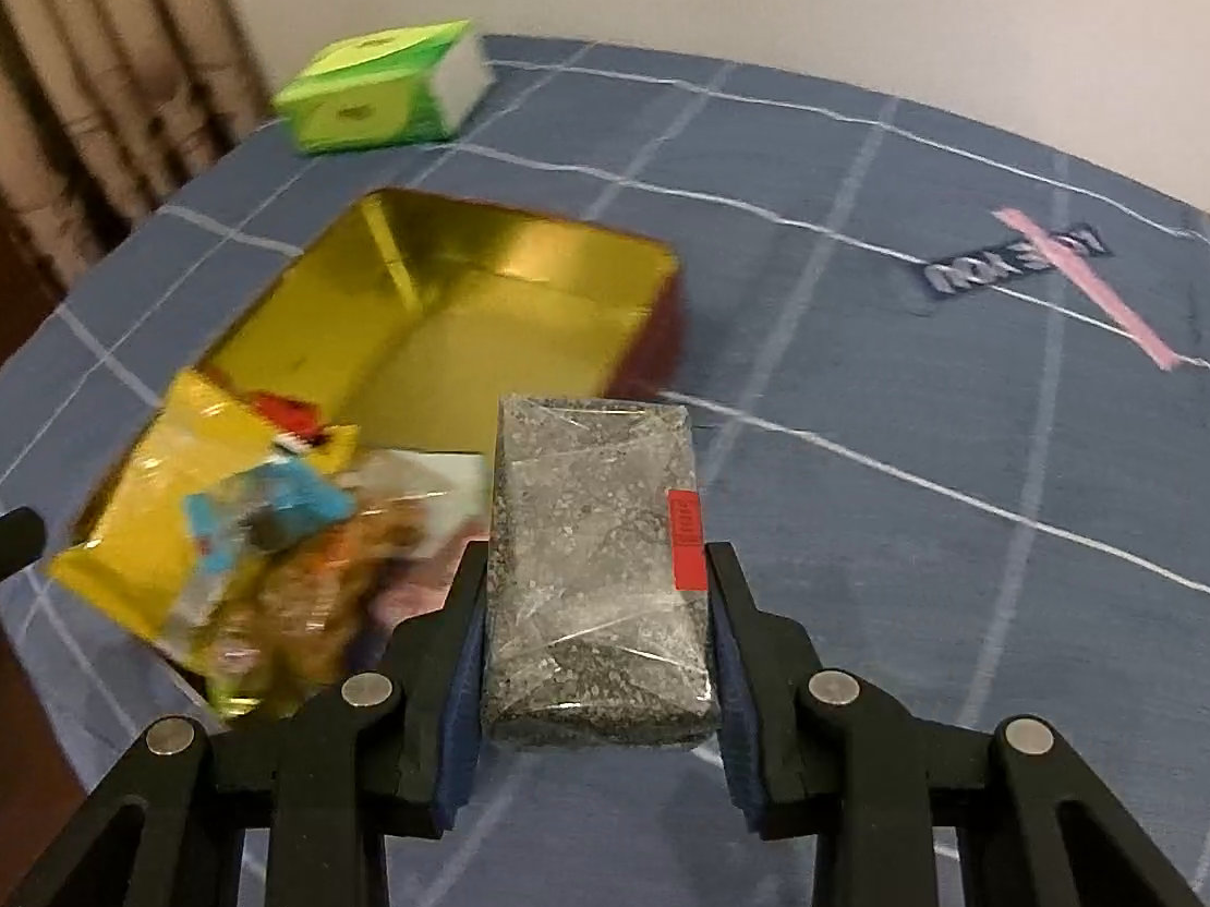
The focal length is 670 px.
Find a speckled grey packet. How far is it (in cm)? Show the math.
Position in the image: (597, 566)
Edge pixels: (491, 572), (703, 572)
Size in the image = 703 − 491 = 212 px
Real size ≈ 3.3 cm
Depth = focal length × real size / size in the image = 670 × 3.3 / 212 = 10.4 cm
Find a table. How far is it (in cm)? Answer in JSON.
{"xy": [1039, 413], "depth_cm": 24.3}
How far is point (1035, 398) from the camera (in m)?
0.248
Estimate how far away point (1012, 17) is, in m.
0.319
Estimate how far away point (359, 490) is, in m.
0.236
